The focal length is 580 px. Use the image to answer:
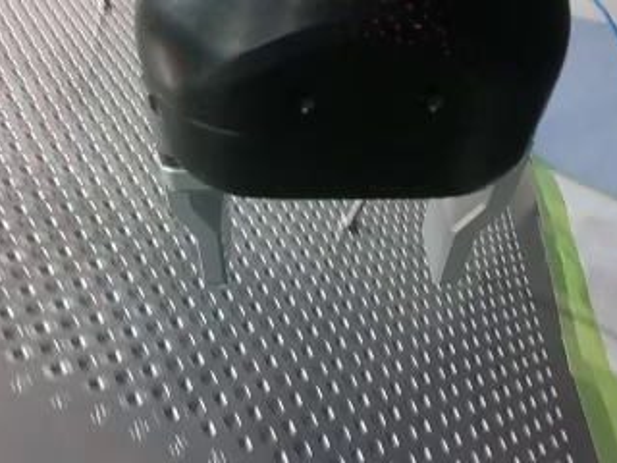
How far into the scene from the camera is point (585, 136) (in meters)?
1.034

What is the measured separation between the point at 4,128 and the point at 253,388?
0.885ft

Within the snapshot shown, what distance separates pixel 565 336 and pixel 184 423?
1.117 ft

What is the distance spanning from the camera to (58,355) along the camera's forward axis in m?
0.289

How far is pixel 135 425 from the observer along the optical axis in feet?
0.902

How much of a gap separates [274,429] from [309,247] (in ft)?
0.568

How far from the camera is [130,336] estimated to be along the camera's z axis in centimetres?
32.0

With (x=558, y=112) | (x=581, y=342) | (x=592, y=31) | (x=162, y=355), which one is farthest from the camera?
(x=592, y=31)

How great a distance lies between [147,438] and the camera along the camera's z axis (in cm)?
27.2

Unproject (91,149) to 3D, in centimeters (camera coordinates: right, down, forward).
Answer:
(-16.5, -6.2, 44.3)

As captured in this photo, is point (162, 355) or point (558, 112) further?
point (558, 112)

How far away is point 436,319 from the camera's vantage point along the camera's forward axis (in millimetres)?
444

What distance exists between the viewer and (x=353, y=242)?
482 millimetres

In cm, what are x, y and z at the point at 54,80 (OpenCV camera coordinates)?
(-22.0, -13.1, 50.5)

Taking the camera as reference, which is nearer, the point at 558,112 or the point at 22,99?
the point at 22,99

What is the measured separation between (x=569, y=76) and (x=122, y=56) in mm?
850

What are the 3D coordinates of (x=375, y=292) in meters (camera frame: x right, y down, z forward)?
(0.049, 0.045, 0.437)

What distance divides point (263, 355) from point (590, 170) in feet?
2.736

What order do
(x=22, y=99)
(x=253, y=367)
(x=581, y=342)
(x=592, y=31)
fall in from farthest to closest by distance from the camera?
(x=592, y=31) → (x=581, y=342) → (x=22, y=99) → (x=253, y=367)

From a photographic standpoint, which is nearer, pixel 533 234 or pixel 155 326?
pixel 155 326

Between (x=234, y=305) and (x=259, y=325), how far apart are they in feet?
0.067

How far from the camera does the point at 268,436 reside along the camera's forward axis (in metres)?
0.302

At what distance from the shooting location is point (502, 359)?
42.9 cm
